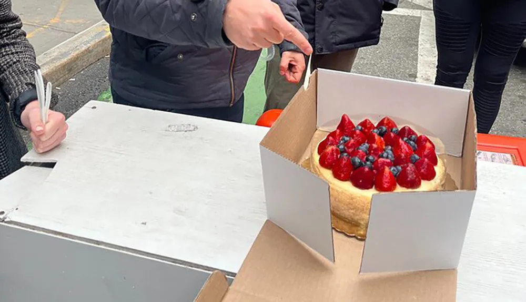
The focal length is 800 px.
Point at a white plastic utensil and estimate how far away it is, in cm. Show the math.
Position in the image: (43, 95)
Edges: (39, 69), (46, 123)
Apparent size = sqrt((46 - 39)^2 + (123 - 69)^2) = 54 px
True size: about 9.5 cm
Distance from the camera = focal length * true size / apparent size = 800 * 9.5 / 54 = 140.7 cm
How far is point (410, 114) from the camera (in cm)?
139.1
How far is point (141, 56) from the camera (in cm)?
152.3
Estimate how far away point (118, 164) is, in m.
1.373
